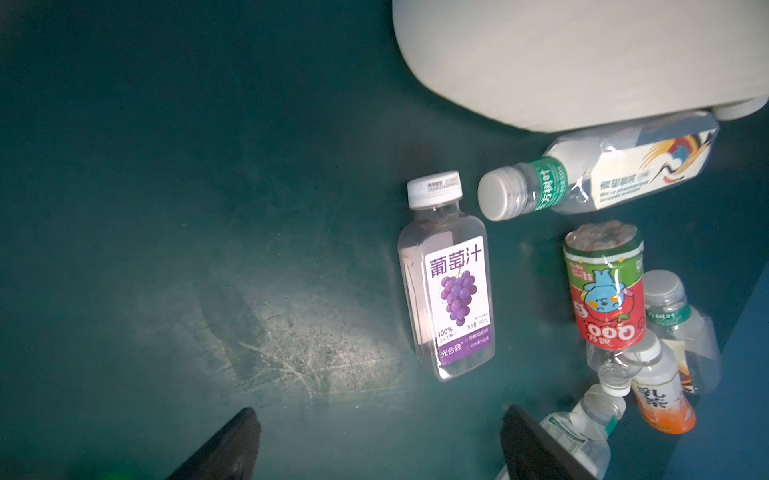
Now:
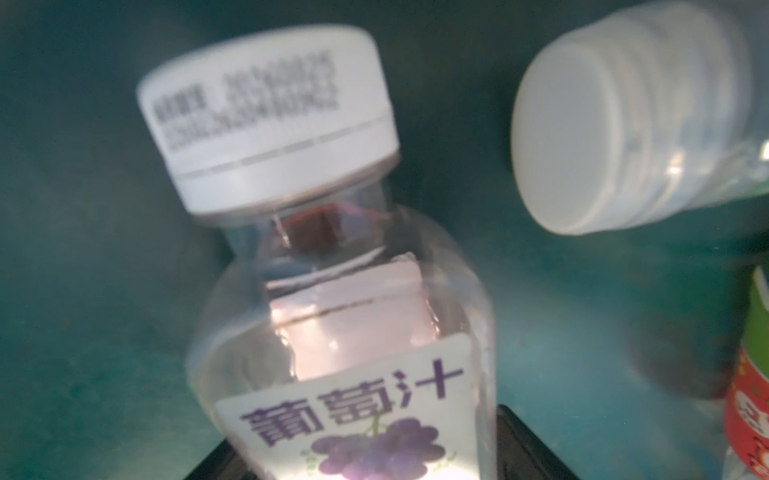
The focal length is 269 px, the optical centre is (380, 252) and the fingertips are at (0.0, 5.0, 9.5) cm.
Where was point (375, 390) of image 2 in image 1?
[461, 254]
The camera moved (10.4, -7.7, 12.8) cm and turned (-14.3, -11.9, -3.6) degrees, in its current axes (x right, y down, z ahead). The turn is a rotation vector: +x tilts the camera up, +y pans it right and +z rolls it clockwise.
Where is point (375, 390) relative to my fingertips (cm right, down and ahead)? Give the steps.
Match in image 1: (461, 254)
Lens distortion: small
With the camera's turn undone = (461, 254) rotated by (14.3, 11.9, 3.6) degrees = (533, 190)
Shift in y = 190 - 390 = -200 px
Pixels from centre = 190 - 252 = -62 px
Depth = (focal length × move down - pixels from centre × move ahead) / shift = (269 × (-7.7) - (-62) × 12.8) / (-200) = (-2071.3 - (-793.6)) / (-200) = -1277.7 / (-200) = 6.4 cm
Right of the camera ≈ -0.1 cm
Down from the camera ≈ 3.1 cm
Offset = (right, down, depth) - fingertips = (-0.1, 3.1, 6.4) - (0.0, 5.0, 9.5) = (-0.1, -1.9, -3.1) cm
Between the fingers? no
